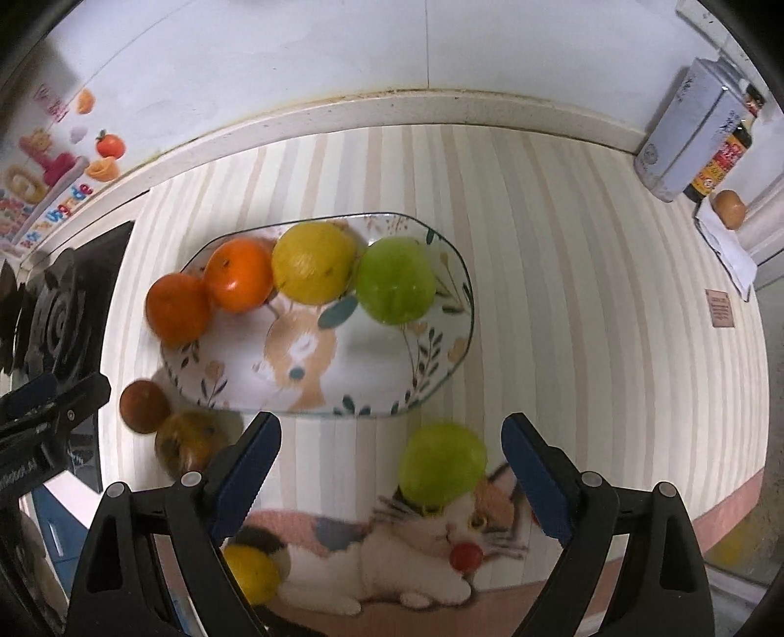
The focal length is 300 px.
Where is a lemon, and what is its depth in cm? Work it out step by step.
Location: (314, 257)
Endpoints: (303, 303), (320, 221)
Size in pixels = √((320 − 303)² + (303 − 221)²) = 84 px
Real size ≈ 5.7 cm
Depth = focal length × real size ÷ size in pixels = 300 × 5.7 ÷ 84 = 20.4 cm
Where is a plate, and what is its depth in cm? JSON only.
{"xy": [284, 356], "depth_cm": 23.3}
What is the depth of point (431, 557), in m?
0.19
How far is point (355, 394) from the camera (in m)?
0.21
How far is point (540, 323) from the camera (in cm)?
22.8
